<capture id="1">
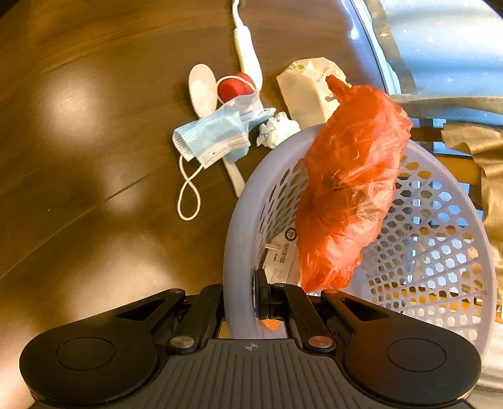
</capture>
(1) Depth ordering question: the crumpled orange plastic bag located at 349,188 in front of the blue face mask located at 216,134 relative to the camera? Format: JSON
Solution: {"value": true}
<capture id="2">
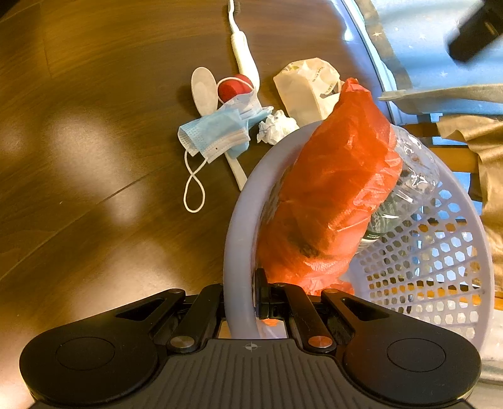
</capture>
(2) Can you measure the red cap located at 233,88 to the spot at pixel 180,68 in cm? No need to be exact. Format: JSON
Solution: {"value_cm": 7}
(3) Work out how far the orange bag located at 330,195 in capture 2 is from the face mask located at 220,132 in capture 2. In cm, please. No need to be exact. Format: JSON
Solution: {"value_cm": 15}
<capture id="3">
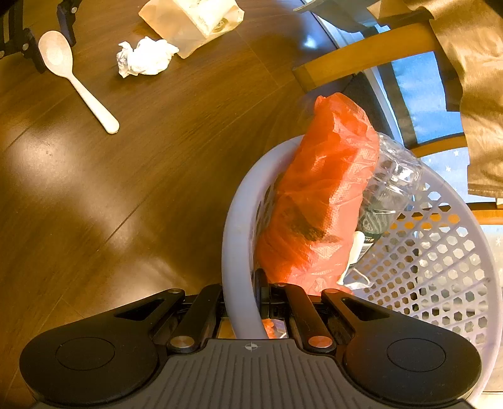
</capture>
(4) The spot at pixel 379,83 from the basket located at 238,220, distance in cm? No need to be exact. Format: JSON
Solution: {"value_cm": 78}
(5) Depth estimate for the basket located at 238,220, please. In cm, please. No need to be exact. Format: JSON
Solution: {"value_cm": 10}
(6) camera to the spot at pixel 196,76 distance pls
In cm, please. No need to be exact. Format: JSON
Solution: {"value_cm": 25}
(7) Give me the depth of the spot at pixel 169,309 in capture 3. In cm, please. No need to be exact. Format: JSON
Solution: {"value_cm": 7}
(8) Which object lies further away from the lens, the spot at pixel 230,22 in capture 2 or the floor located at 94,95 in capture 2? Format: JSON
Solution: {"value": "spot at pixel 230,22 in capture 2"}
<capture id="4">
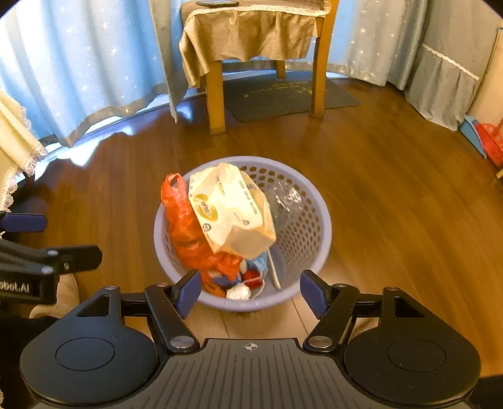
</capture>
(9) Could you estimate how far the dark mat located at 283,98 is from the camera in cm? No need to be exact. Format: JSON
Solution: {"value_cm": 88}
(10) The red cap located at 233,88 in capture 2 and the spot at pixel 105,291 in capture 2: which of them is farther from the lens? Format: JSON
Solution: {"value": "red cap located at 233,88 in capture 2"}
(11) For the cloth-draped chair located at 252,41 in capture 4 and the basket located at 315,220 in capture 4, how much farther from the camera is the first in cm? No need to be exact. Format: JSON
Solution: {"value_cm": 14}
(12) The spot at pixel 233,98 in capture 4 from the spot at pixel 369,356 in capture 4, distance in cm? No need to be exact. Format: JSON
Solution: {"value_cm": 101}
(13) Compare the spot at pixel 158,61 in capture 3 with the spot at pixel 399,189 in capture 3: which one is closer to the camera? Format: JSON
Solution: {"value": "spot at pixel 399,189 in capture 3"}
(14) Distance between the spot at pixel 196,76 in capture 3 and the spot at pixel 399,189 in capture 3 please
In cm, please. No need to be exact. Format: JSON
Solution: {"value_cm": 26}
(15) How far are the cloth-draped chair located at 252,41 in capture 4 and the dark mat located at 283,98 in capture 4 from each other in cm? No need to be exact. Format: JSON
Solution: {"value_cm": 42}
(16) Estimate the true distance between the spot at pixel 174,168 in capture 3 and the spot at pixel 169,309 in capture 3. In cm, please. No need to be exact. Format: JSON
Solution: {"value_cm": 19}
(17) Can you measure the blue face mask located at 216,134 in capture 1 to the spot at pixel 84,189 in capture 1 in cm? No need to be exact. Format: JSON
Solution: {"value_cm": 13}
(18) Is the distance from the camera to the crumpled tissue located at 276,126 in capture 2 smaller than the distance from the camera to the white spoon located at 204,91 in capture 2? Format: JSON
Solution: {"value": false}
